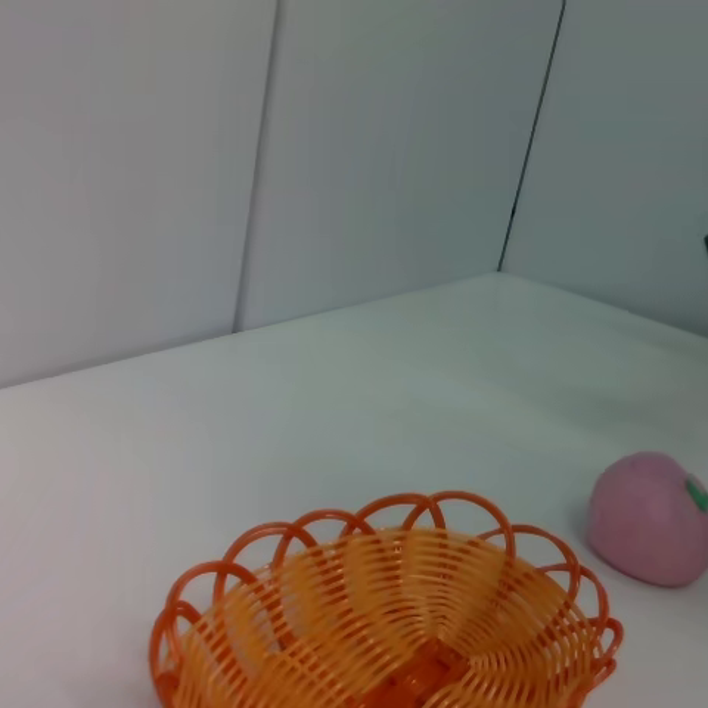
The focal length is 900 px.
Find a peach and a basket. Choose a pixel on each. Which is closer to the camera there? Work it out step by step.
Peach: at (654, 518), depth ≈ 41.2 cm
Basket: at (387, 621), depth ≈ 33.8 cm
Comparison: 33.8 < 41.2
Closer to the camera: basket
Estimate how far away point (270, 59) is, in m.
0.561
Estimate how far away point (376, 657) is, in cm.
32.3
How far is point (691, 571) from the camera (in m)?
0.418
